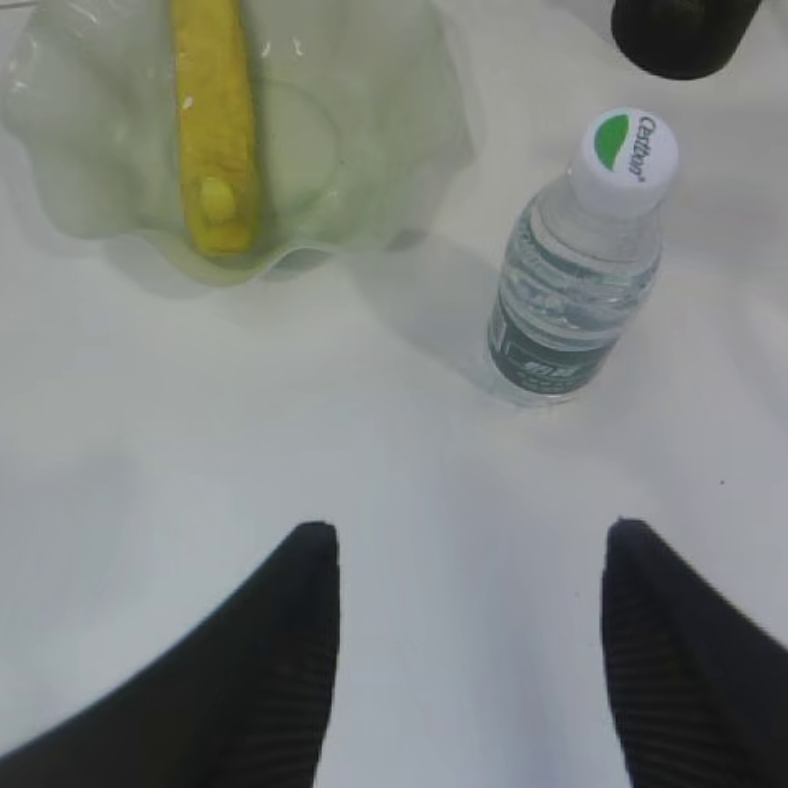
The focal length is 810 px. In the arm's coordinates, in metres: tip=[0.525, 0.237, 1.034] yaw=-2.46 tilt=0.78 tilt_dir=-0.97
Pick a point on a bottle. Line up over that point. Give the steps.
Bottle: pixel (578, 271)
Where the gripper would land: (415, 669)
Gap right in the image ≈ 0.049 m
Gap up in the image ≈ 0.127 m
Image right, in the arm's axes = (cos(yaw), sin(yaw)) = (cos(-2.46), sin(-2.46)) = (-0.777, -0.630)
Image up, in the arm's axes = (-sin(yaw), cos(yaw)) = (0.630, -0.777)
Move = gap right · image right + gap up · image up = 0.049 · (-0.777, -0.630) + 0.127 · (0.630, -0.777) = (0.042, -0.130) m
Goal = tip + move = (0.525, 0.237) + (0.042, -0.130) = (0.567, 0.107) m
Length of the move = √(0.042² + (-0.130)²) = 0.137 m
Lined up before the move (within 0.02 m)? 0.137 ≥ 0.02, so no
